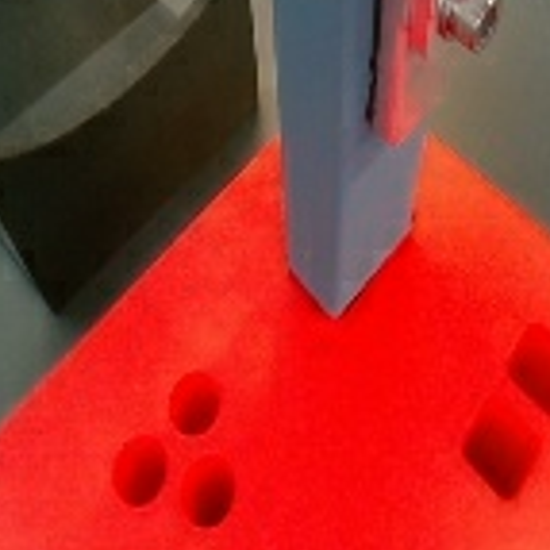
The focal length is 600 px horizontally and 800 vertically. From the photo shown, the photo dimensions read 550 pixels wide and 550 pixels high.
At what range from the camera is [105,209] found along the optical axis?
249mm

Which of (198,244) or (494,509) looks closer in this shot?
(494,509)

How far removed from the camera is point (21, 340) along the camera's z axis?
0.824 ft

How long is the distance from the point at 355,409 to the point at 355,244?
36mm

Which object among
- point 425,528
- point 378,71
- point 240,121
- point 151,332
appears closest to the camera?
point 378,71

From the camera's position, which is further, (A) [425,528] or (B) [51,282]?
(B) [51,282]

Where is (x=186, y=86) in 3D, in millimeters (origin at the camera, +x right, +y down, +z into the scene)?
(-36, -59, 250)

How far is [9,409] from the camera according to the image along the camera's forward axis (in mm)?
240

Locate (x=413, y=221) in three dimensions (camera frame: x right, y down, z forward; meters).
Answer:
(0.047, -0.014, 0.201)

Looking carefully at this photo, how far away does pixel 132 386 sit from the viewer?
7.33 inches

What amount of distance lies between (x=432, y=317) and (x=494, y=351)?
0.80 inches

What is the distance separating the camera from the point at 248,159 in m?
0.28

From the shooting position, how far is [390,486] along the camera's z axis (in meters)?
0.17

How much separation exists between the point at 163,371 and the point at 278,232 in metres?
0.05

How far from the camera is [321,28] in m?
0.13

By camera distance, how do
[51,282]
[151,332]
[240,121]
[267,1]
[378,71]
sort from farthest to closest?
1. [267,1]
2. [240,121]
3. [51,282]
4. [151,332]
5. [378,71]

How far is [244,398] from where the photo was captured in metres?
0.18

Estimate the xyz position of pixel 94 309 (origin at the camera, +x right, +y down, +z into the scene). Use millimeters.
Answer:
(-73, 10, 255)

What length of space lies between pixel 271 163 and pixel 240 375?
0.203 feet

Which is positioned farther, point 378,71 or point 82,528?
point 82,528

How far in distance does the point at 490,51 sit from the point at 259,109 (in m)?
0.12

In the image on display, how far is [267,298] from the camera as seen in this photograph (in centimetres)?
19.5

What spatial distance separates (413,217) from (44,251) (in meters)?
0.14
